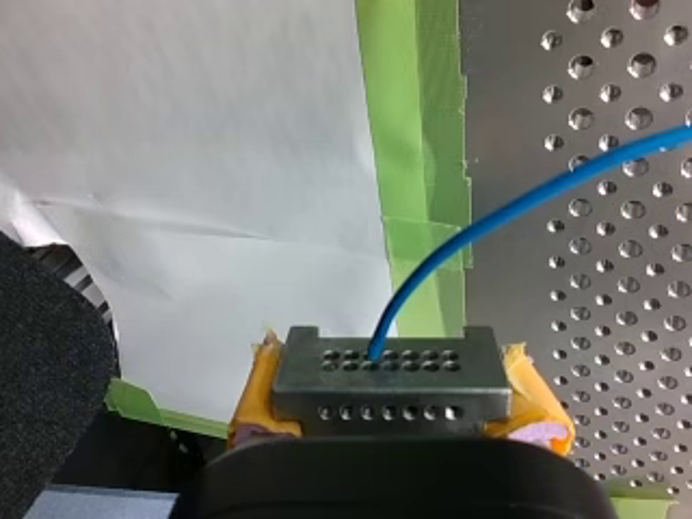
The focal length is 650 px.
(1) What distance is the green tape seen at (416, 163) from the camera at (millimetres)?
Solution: ~286 mm
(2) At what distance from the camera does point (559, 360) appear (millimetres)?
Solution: ~329 mm
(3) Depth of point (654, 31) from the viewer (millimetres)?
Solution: ~215 mm
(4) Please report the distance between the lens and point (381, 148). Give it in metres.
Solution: ~0.288 m
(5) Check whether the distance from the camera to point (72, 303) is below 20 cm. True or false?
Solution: False
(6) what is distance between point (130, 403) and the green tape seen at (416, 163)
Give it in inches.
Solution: ~15.3 in
